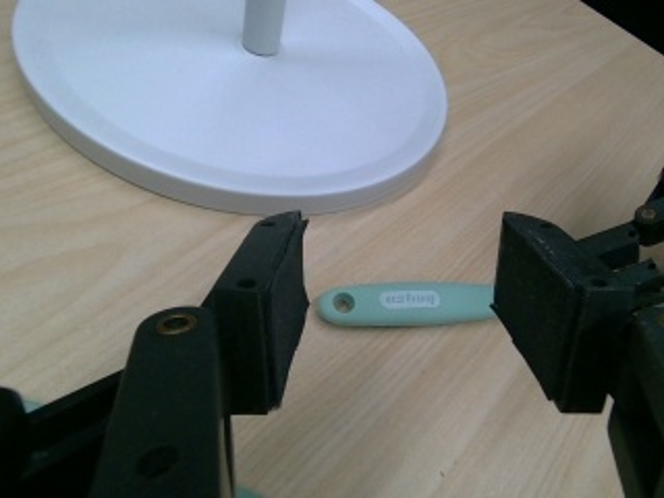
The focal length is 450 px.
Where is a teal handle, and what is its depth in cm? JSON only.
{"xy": [401, 303], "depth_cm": 16.8}
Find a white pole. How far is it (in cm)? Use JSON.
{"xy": [256, 25], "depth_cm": 21.8}
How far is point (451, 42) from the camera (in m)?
0.323
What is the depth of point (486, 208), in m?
0.227
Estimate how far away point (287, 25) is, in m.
0.253
